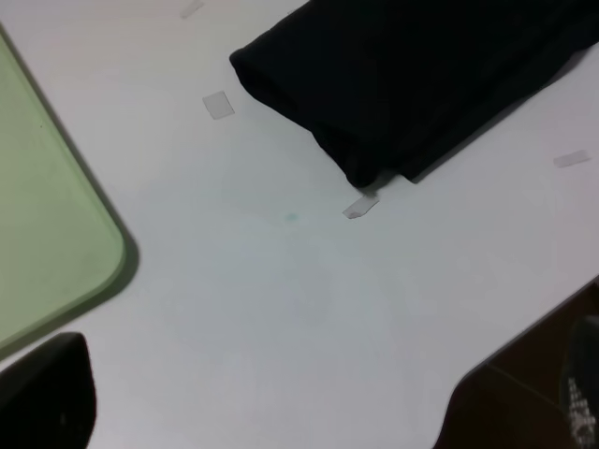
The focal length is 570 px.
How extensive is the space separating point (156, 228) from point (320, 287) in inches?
5.15

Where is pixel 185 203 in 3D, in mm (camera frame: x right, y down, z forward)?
(-86, -14, 434)

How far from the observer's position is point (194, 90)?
0.495 metres

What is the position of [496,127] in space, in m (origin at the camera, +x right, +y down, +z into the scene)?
(0.159, -0.075, 0.460)

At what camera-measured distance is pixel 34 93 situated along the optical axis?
495 millimetres

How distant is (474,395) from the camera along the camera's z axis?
0.352 metres

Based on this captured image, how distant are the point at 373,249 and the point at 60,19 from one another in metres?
0.384

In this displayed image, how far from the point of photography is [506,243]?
40.6 centimetres

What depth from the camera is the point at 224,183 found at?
44.1 cm

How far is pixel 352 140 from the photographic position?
441mm

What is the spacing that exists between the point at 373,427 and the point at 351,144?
20.7 cm

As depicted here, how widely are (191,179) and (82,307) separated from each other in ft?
0.405

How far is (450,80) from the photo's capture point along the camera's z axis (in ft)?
1.484

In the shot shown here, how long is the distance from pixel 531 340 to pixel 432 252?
85 millimetres

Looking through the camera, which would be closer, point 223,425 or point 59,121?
point 223,425

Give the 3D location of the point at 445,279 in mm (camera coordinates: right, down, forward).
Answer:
(101, 40, 393)

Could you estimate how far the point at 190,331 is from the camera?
38.1cm

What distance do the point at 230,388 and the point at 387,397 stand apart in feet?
0.323

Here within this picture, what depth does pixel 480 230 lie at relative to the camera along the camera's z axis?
41.2cm
